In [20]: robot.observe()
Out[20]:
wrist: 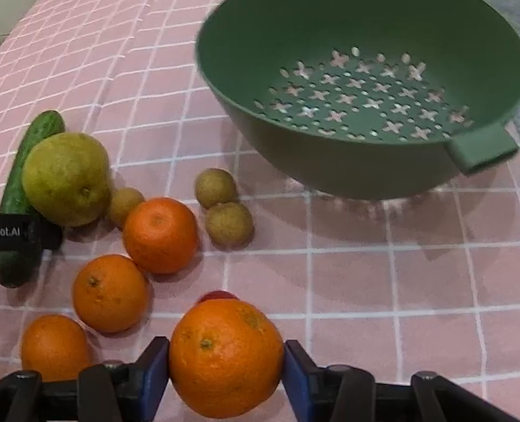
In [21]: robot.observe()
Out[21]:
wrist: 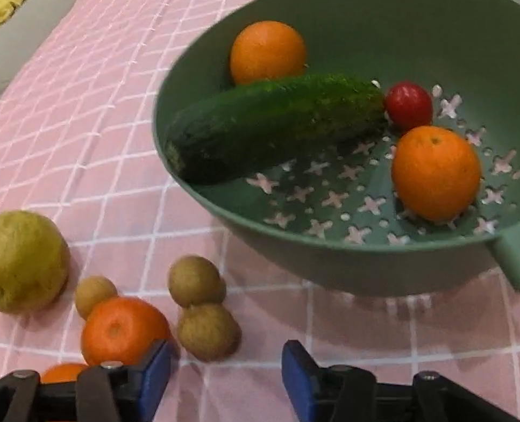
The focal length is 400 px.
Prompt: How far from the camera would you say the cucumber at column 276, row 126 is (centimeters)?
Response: 14.4 centimetres

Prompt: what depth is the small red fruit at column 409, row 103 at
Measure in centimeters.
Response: 21.2 centimetres

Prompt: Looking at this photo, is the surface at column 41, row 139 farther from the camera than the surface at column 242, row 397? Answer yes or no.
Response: yes

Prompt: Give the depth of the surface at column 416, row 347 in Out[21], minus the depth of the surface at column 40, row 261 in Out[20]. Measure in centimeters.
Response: -9.6 centimetres

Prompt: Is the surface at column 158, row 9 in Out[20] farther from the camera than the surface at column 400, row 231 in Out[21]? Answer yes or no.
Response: yes

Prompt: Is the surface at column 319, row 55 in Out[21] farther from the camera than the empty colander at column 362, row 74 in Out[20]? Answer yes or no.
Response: no

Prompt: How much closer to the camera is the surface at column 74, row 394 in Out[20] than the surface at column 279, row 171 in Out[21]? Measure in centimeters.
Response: 15.9 centimetres

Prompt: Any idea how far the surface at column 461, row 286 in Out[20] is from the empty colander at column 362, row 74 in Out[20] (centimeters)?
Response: 18.1 centimetres

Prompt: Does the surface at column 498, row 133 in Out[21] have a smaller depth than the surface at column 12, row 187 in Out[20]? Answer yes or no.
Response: yes

